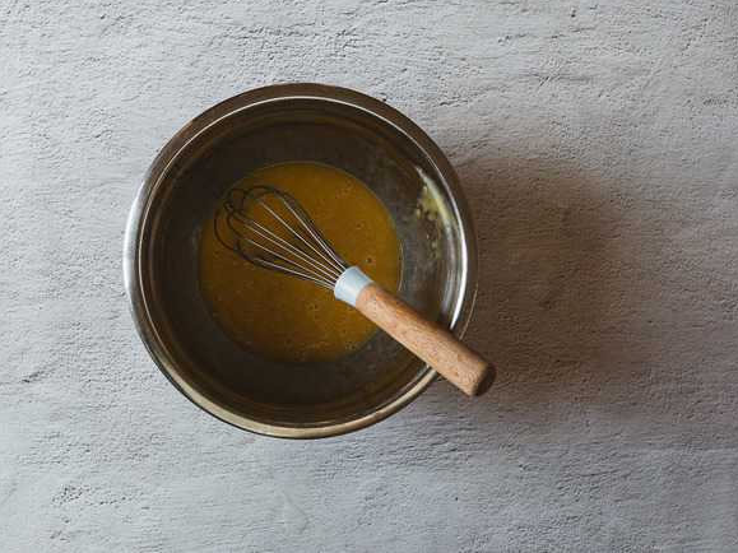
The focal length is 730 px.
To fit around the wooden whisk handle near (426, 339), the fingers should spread 0.8 inches.
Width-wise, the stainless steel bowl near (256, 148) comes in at 9.7 inches.
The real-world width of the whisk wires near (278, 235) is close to 2.2 inches.
